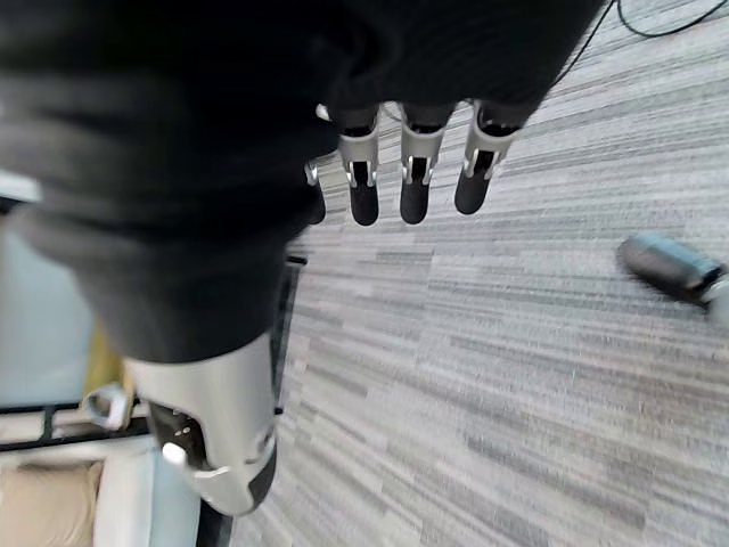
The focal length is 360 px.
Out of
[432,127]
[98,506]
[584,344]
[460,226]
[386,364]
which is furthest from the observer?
[98,506]

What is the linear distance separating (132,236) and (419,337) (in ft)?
2.77

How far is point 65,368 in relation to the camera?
1.08m

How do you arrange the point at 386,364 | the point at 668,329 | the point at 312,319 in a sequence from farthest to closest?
the point at 312,319, the point at 386,364, the point at 668,329

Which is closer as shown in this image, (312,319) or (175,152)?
(175,152)

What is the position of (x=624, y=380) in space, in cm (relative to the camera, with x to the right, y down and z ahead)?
(42.9, 13.2, 55.2)

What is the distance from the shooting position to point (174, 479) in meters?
1.26

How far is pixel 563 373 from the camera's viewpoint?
61.6 centimetres

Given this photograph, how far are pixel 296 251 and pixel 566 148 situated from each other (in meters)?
0.91

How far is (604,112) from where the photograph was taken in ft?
2.03

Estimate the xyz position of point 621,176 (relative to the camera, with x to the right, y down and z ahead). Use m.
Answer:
(0.454, -0.194, 0.590)

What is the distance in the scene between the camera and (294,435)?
119.5cm

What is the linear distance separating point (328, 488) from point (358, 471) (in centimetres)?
14.3

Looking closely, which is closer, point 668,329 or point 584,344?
point 668,329

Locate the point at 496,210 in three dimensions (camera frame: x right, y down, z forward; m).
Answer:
(0.313, -0.174, 0.748)

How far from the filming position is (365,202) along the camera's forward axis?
0.18 metres

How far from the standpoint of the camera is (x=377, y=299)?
979 mm

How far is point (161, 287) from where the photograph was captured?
4.7 cm

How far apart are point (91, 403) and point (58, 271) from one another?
399 millimetres

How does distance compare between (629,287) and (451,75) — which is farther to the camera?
(629,287)

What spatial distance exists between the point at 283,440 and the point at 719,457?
109.4 centimetres

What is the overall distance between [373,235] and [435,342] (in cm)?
37.3

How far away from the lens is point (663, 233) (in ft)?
1.77
